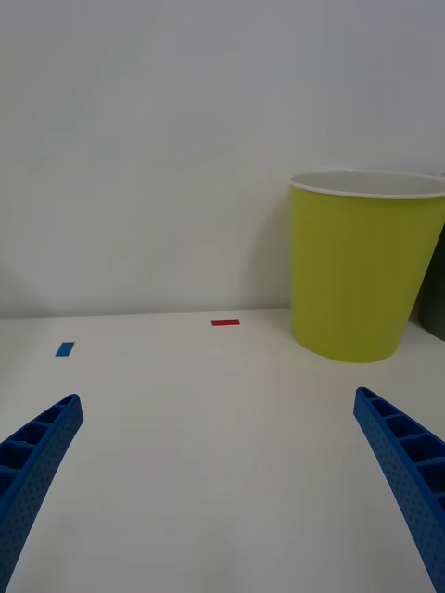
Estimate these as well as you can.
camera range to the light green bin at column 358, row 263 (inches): 16.6
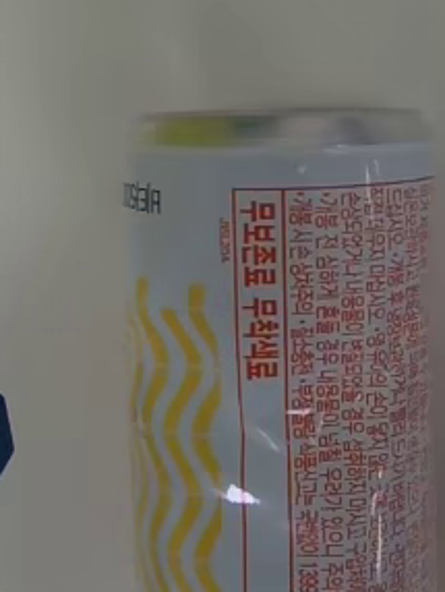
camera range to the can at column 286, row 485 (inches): 4.9
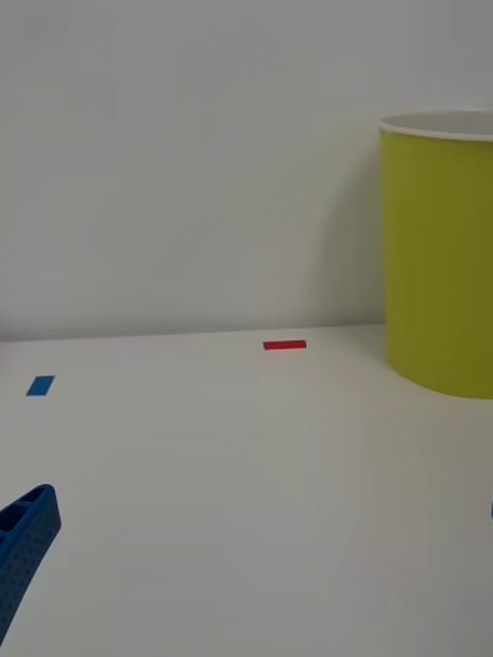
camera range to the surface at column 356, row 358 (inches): 23.5
